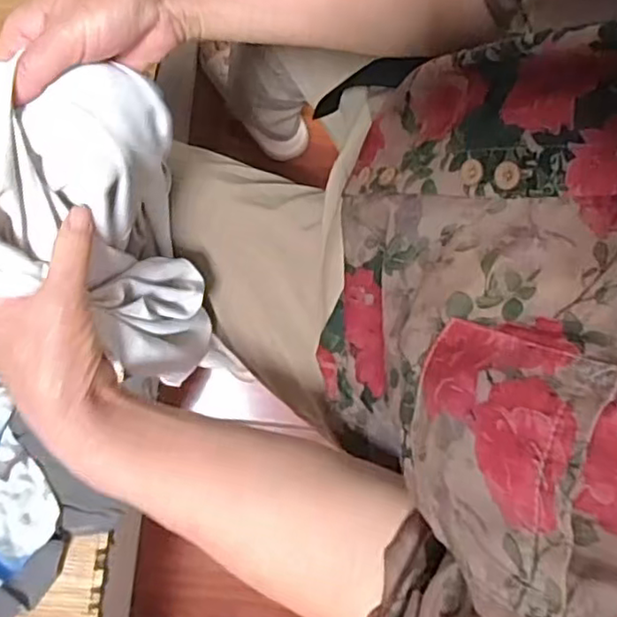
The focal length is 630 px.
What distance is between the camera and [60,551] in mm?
601

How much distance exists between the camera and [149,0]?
30.5 centimetres

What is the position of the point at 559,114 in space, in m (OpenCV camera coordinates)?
(0.101, -0.081, 0.253)

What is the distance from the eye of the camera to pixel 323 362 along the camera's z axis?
46.4cm

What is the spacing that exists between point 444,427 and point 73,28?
25.6 centimetres

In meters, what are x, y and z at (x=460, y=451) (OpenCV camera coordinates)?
(0.054, 0.049, 0.254)

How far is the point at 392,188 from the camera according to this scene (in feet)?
1.108

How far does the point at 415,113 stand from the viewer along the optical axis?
0.346 metres

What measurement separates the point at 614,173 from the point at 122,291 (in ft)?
0.933

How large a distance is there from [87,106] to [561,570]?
0.954 feet

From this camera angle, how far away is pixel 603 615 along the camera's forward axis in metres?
0.207

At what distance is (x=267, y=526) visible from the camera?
0.349 metres

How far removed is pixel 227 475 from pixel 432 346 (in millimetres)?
136

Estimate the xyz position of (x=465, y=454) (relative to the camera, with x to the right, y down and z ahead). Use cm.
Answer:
(5.6, 4.9, 25.2)

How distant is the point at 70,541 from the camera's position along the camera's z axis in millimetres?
609

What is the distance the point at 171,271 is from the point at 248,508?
179 mm

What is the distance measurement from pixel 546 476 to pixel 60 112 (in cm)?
28.1

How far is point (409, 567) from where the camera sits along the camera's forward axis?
33.7cm

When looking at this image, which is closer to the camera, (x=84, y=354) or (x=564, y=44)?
(x=564, y=44)
